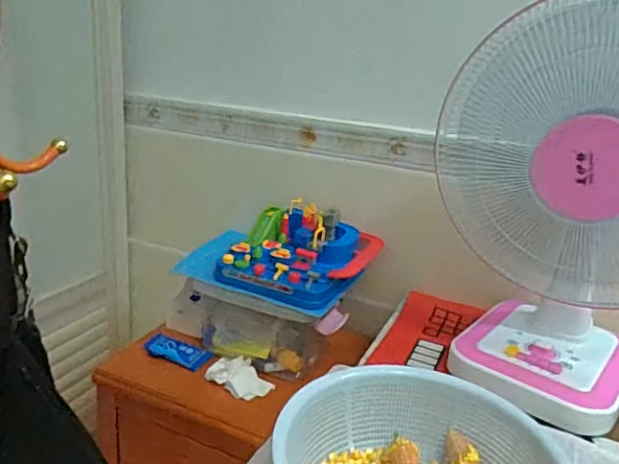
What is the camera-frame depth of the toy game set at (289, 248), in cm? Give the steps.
Edges: (214, 277), (383, 245)
True size parallel to the image plane ≈ 33.3 cm
Size in the image = √((383 - 214)² + (277 - 245)²) = 172 px
Focal length ≈ 530 px
Distance = focal length × true size / size in the image = 530 × 33.3 / 172 = 102.6 cm
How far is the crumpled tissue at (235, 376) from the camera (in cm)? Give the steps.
Edges: (214, 362), (267, 394)
True size parallel to the image plane ≈ 11.3 cm
Size in the image = √((267 - 214)² + (394 - 362)²) = 62 px
Distance = focal length × true size / size in the image = 530 × 11.3 / 62 = 96.6 cm
